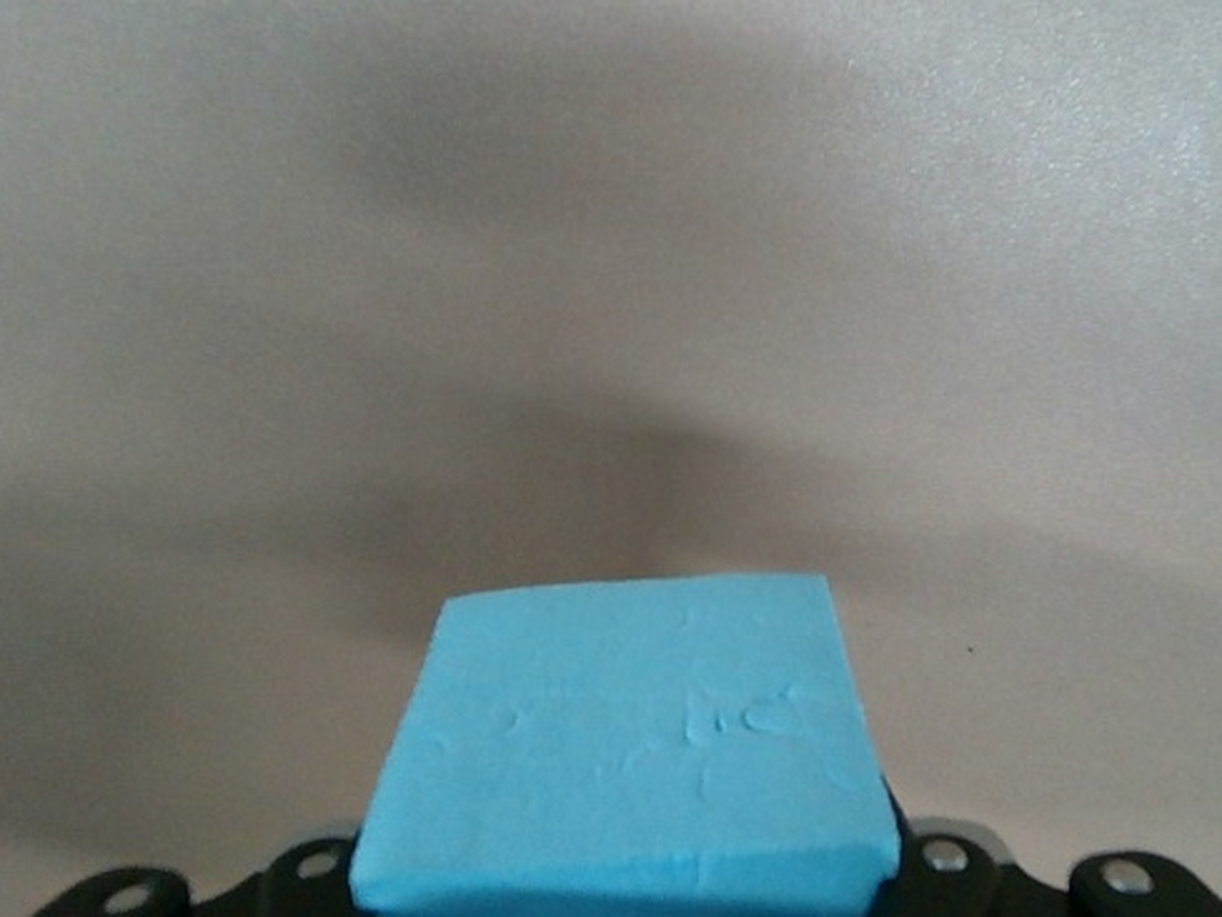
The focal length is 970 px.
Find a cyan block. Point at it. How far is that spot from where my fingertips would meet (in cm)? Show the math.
Where the fingertips would meet: pixel (648, 755), depth ≈ 16.4 cm
Cyan block: pixel (632, 800), depth ≈ 11.0 cm
Forward = object depth − fingertip depth = 11.0 − 16.4 = -5.4 cm
Right of the fingertips ≈ 0.2 cm
Down from the fingertips ≈ -1.4 cm
Distance = √(forward² + right² + down²) = √((-5.4)² + 0.2² + (-1.4)²) = 5.6 cm
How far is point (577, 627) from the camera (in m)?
0.14
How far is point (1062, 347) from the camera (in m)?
0.21
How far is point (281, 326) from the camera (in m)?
0.23
